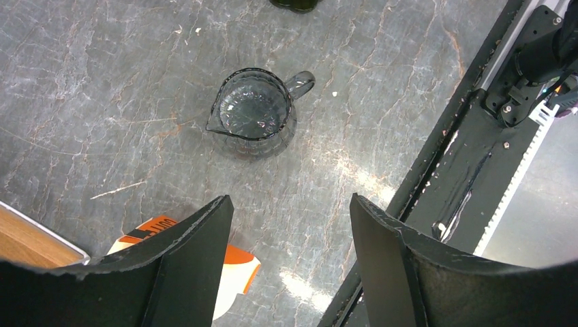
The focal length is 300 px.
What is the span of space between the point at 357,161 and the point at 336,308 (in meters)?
0.203

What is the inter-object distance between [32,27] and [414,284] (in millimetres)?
501

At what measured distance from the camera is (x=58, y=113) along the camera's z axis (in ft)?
1.189

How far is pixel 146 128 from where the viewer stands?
376 mm

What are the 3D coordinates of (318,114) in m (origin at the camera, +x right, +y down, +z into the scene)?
(0.035, -0.069, 0.409)

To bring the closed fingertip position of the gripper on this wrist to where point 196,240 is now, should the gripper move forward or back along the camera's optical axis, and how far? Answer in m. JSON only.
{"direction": "back", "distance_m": 0.055}

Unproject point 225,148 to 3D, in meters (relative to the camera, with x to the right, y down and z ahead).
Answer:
(-0.090, -0.021, 0.388)

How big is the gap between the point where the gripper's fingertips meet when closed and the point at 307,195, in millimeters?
253

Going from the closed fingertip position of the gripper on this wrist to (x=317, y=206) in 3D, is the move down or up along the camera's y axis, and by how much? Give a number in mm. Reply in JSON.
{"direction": "down", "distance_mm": 39}

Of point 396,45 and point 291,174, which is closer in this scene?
point 291,174

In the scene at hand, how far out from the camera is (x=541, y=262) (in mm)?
441

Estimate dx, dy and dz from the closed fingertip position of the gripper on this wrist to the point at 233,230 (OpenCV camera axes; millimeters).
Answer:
(-77, 68, 235)

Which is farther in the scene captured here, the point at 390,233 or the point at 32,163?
the point at 32,163

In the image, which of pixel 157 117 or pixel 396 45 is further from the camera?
pixel 396 45

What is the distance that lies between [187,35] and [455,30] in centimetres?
39.6

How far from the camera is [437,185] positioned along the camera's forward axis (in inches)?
16.83

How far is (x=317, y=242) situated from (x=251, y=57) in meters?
0.268

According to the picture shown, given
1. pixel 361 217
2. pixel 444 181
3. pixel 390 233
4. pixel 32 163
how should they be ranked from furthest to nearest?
pixel 444 181, pixel 32 163, pixel 361 217, pixel 390 233

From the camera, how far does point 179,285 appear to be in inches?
3.16

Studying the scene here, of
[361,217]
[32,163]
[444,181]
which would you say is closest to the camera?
[361,217]

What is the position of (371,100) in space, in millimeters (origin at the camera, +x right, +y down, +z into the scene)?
(112, -91, 422)

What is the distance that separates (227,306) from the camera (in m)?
0.332

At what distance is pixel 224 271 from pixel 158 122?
0.209m

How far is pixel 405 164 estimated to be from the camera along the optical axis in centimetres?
42.4

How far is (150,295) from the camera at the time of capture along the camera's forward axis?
64mm

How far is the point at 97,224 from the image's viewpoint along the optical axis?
1.185 ft

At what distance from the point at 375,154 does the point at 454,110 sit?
0.478ft
